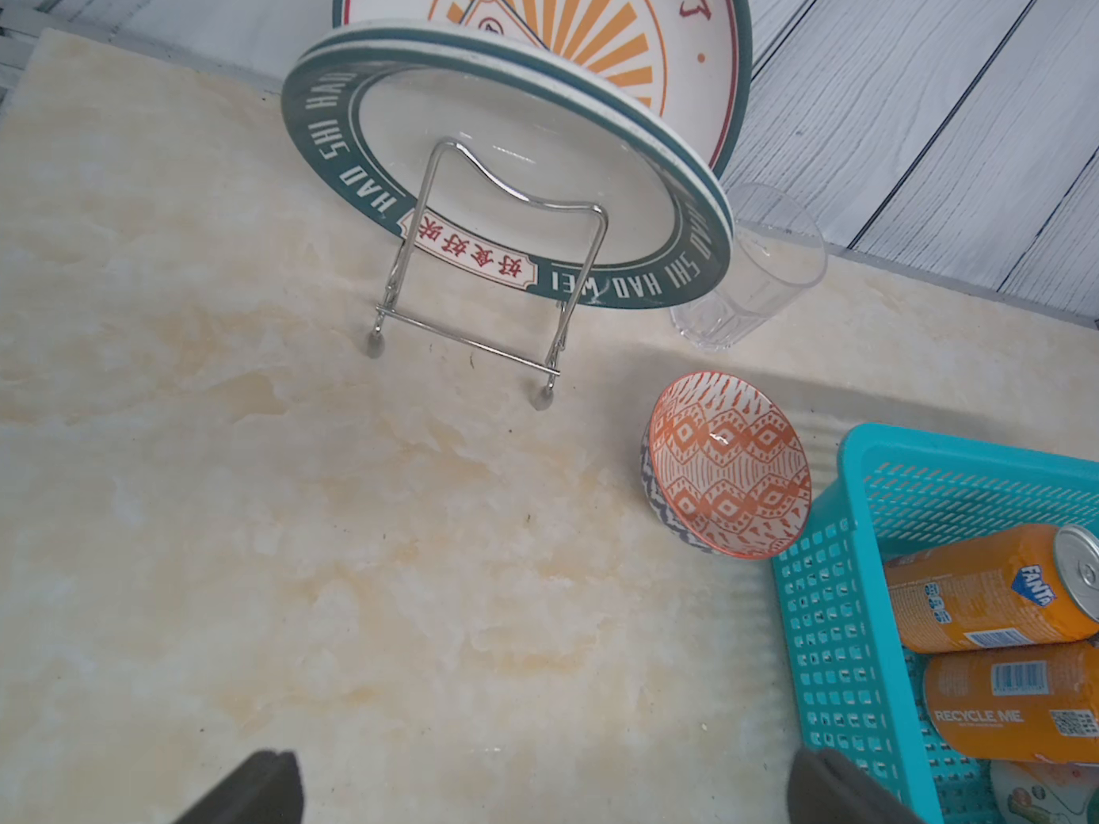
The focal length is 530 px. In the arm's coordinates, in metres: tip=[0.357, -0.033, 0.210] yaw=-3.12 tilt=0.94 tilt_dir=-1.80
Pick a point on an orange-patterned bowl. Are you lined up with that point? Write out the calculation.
Orange-patterned bowl: at (725, 456)
Going straight down, the gripper lands at: (400, 733)
Offset right in the picture ≈ 0.205 m
Offset up in the picture ≈ 0.161 m
Picture right, in the arm's axes = (cos(yaw), sin(yaw)) = (cos(-3.12), sin(-3.12)) = (-1.000, -0.022)
Picture up, in the arm's axes = (-sin(yaw), cos(yaw)) = (0.022, -1.000)
Move = offset right * picture right + offset up * picture up = 0.205 * (-1.000, -0.022) + 0.161 * (0.022, -1.000) = (-0.201, -0.166) m
Target = tip + move = (0.357, -0.033) + (-0.201, -0.166) = (0.156, -0.199) m
Length of the move = sqrt((-0.201)^2 + (-0.166)^2) = 0.261 m
Lined up (within 0.02 m)? 0.261 >= 0.02, so no
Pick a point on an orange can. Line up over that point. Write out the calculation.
Orange can: at (1026, 585)
Going straight down, the gripper lands at: (400, 733)
Offset right in the picture ≈ 0.327 m
Offset up in the picture ≈ 0.070 m
Picture right, in the arm's axes = (cos(yaw), sin(yaw)) = (cos(-3.12), sin(-3.12)) = (-1.000, -0.022)
Picture up, in the arm's axes = (-sin(yaw), cos(yaw)) = (0.022, -1.000)
Move = offset right * picture right + offset up * picture up = 0.327 * (-1.000, -0.022) + 0.070 * (0.022, -1.000) = (-0.325, -0.077) m
Target = tip + move = (0.357, -0.033) + (-0.325, -0.077) = (0.032, -0.110) m
Length of the move = sqrt((-0.325)^2 + (-0.077)^2) = 0.334 m
Lined up already (within 0.02 m)? 0.334 >= 0.02, so no
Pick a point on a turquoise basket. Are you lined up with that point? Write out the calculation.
Turquoise basket: at (925, 489)
Going straight down, the gripper lands at: (400, 733)
Offset right in the picture ≈ 0.314 m
Offset up in the picture ≈ 0.132 m
Picture right, in the arm's axes = (cos(yaw), sin(yaw)) = (cos(-3.12), sin(-3.12)) = (-1.000, -0.022)
Picture up, in the arm's axes = (-sin(yaw), cos(yaw)) = (0.022, -1.000)
Move = offset right * picture right + offset up * picture up = 0.314 * (-1.000, -0.022) + 0.132 * (0.022, -1.000) = (-0.311, -0.139) m
Target = tip + move = (0.357, -0.033) + (-0.311, -0.139) = (0.046, -0.172) m
Length of the move = sqrt((-0.311)^2 + (-0.139)^2) = 0.341 m
Lined up (within 0.02 m)? 0.341 >= 0.02, so no
